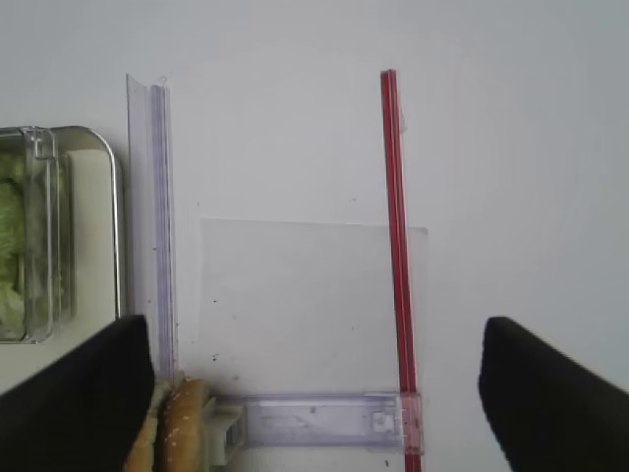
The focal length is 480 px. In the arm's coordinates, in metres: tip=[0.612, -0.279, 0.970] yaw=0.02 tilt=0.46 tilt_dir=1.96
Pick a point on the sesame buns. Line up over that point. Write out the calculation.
Sesame buns: at (172, 433)
Going straight down, the gripper lands at: (367, 285)
Gap right in the picture ≈ -0.098 m
Gap up in the picture ≈ -0.073 m
Picture right, in the arm's axes = (cos(yaw), sin(yaw)) = (cos(0.02), sin(0.02)) = (1.000, 0.020)
Picture up, in the arm's axes = (-sin(yaw), cos(yaw)) = (-0.020, 1.000)
Move = gap right · picture right + gap up · picture up = -0.098 · (1.000, 0.020) + (-0.073) · (-0.020, 1.000) = (-0.097, -0.075) m
New position = tip + move = (0.612, -0.279) + (-0.097, -0.075) = (0.515, -0.354) m
Length of the move = √((-0.097)² + (-0.075)²) = 0.123 m
Already lined up (within 0.02 m)? 0.123 ≥ 0.02, so no
